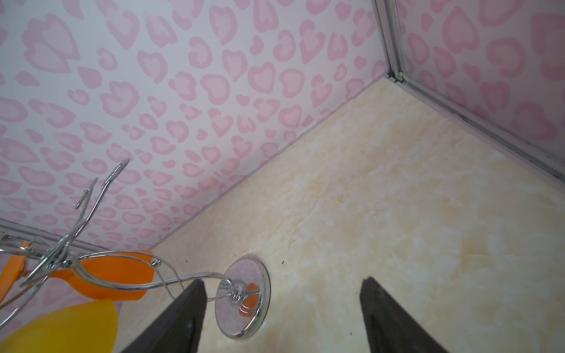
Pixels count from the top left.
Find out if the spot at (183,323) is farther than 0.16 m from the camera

no

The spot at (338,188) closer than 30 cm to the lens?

no

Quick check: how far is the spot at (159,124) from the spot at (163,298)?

48.3 cm

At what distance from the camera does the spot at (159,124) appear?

53.4 cm

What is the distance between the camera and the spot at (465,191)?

30.1 cm

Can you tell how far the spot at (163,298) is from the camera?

60.2 cm

